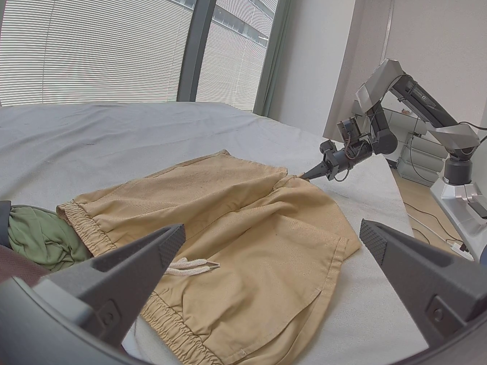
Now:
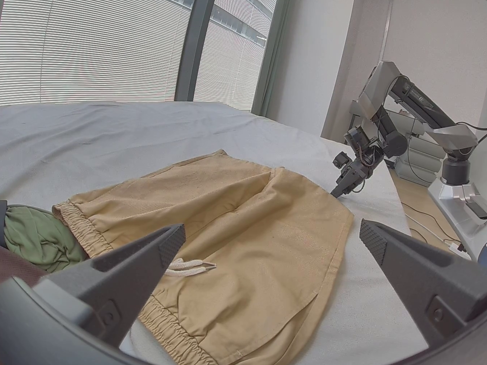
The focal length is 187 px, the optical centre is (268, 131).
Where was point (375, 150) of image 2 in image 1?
moved
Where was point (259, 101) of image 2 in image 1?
[261, 102]
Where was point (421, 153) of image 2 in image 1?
[423, 153]
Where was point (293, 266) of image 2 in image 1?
[296, 265]
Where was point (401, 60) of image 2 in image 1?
[403, 59]
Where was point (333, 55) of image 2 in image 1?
[335, 55]
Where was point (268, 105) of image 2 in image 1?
[270, 105]
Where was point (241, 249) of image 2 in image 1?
[244, 248]
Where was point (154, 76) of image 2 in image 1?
[155, 78]
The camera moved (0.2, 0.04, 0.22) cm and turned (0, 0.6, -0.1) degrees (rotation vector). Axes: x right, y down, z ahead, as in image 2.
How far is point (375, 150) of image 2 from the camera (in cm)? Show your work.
Match in image 1: it moved, so can't triangulate
Depth ≈ 44.9 cm
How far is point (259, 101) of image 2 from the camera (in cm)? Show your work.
Match in image 1: (261, 102)
Lens distortion: small
With the camera's turn undone = (261, 102) rotated by (0, -0.6, 0.1) degrees = (259, 102)
Parallax in y = 102 − 101 = 1 px, too small to triangulate
Depth ≈ 224.1 cm
